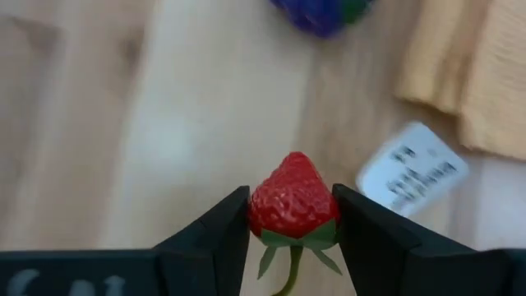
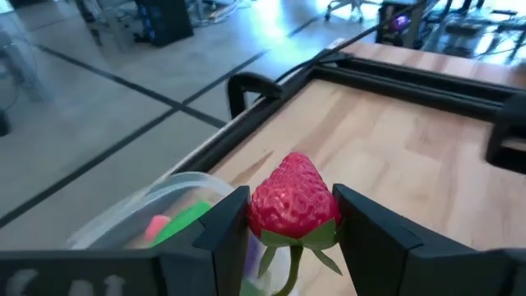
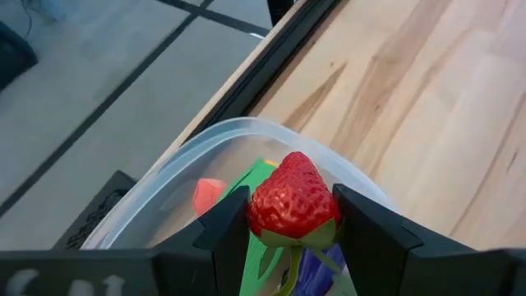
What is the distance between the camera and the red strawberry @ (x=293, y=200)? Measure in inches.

3.3 in.

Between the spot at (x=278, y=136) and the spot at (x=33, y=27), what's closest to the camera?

The spot at (x=278, y=136).

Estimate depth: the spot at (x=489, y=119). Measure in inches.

7.3 in.

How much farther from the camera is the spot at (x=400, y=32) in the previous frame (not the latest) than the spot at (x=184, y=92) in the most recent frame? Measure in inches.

19.5 in.

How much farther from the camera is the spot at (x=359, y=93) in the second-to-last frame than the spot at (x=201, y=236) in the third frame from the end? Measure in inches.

14.3 in.

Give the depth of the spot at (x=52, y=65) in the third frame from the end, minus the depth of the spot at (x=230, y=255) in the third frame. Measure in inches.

2.6 in.

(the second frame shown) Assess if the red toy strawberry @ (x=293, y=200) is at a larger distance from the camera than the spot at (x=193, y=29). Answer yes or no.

No.

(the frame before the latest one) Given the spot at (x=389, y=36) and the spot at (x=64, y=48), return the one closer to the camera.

The spot at (x=389, y=36).

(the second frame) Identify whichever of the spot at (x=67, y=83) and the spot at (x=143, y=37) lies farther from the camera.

The spot at (x=143, y=37).

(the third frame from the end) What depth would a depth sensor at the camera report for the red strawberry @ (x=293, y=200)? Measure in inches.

3.3 in.

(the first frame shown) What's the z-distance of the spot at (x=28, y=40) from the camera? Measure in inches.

5.5 in.

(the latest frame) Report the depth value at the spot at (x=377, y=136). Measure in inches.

7.8 in.

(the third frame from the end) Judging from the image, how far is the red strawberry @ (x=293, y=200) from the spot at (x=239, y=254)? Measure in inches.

0.9 in.

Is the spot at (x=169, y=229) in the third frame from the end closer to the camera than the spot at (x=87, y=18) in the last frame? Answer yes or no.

Yes.

